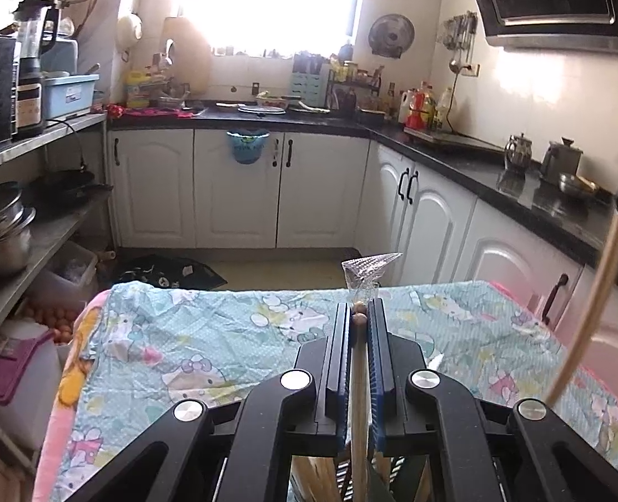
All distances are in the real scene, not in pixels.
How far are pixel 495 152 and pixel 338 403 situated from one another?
136.0cm

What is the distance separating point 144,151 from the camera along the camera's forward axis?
54.46 inches

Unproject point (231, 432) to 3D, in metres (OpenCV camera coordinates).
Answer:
(-0.019, 0.042, 0.070)

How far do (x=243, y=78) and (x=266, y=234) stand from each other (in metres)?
0.95

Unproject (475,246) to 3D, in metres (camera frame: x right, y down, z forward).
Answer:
(0.453, -0.010, 0.861)

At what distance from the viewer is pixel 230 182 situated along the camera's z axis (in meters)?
1.53

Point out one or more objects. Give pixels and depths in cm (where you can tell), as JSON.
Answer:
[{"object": "clear plastic wrapper", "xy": [368, 266]}, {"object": "cartoon-print cloth", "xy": [199, 325], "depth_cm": 48.9}]

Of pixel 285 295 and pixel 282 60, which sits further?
pixel 282 60

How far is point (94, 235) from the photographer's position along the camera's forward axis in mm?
1411

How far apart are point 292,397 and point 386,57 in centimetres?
222.1

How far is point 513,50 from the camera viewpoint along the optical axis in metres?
1.22

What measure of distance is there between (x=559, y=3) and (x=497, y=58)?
1.944 ft

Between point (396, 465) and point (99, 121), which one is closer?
point (396, 465)

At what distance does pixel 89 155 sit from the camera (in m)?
1.30

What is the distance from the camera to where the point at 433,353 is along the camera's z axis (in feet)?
1.54

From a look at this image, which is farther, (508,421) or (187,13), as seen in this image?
(187,13)

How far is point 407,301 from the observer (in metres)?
0.59

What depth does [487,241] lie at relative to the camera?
2.665 feet
